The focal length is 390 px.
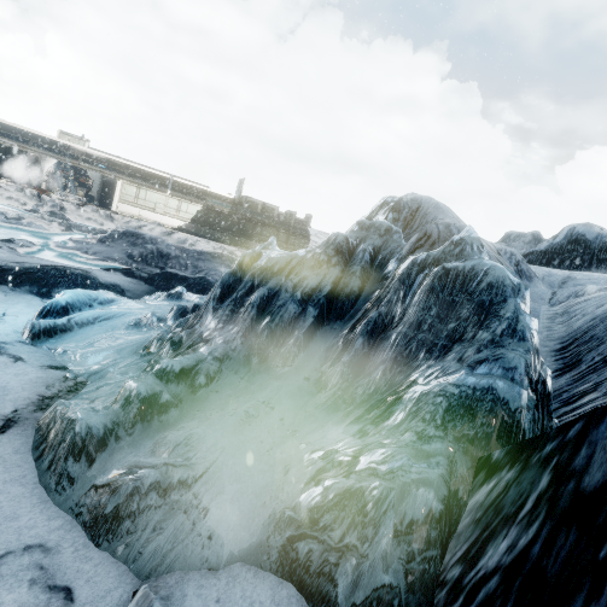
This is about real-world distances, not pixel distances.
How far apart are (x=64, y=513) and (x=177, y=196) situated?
34.4 metres

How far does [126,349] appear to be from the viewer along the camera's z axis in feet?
24.3

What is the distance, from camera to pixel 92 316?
879 cm

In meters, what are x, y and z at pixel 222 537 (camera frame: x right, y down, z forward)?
(-0.77, 2.24, 3.68)

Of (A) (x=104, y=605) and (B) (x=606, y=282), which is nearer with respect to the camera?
(A) (x=104, y=605)

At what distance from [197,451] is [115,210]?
34.5 meters

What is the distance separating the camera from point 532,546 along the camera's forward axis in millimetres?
2622

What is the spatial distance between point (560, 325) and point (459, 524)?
16.3 feet

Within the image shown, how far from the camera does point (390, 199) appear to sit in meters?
8.81

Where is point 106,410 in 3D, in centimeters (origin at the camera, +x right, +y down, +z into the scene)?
(-245, 134, 480)

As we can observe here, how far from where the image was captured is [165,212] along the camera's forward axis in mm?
34828

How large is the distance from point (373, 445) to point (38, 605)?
3.15 meters

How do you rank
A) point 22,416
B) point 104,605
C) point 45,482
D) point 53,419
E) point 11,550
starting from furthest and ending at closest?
point 22,416 → point 53,419 → point 45,482 → point 11,550 → point 104,605

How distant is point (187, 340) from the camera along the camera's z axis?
6.32 meters

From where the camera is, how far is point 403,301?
493cm

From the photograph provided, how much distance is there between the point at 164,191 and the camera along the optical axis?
34768 millimetres

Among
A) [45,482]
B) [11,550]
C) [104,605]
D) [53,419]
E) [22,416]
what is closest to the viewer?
[104,605]

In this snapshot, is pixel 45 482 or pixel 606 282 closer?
pixel 45 482

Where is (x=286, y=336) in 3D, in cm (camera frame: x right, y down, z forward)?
(-24, 47, 556)

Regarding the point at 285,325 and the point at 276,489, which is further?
the point at 285,325

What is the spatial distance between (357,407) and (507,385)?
1.60 metres

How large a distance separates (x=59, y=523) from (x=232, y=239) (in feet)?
114

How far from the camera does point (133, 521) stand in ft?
12.9
